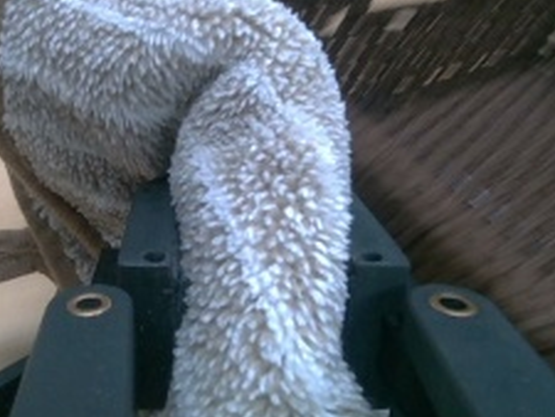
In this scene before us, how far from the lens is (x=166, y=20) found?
8.6cm

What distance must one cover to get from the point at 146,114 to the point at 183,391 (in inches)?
1.80

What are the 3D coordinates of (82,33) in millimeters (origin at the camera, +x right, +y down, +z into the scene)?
(-33, -30, 87)

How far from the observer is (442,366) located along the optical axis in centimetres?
6.7

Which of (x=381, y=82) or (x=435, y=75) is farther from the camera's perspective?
(x=435, y=75)

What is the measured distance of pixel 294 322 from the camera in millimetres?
74

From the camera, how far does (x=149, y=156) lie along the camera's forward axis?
0.310 feet

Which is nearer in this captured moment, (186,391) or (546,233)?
(186,391)

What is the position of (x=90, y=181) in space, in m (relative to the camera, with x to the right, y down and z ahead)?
(-0.038, -0.005, 0.104)

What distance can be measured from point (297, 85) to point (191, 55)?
0.018m

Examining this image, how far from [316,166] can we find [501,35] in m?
0.357

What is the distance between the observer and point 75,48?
8.7 centimetres

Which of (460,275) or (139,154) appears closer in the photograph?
(139,154)

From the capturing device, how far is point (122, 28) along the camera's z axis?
87 mm

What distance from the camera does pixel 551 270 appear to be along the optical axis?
0.293m

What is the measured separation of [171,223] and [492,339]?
0.153 ft

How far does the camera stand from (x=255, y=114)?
0.282ft

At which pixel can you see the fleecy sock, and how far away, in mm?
[181, 117], 91 mm
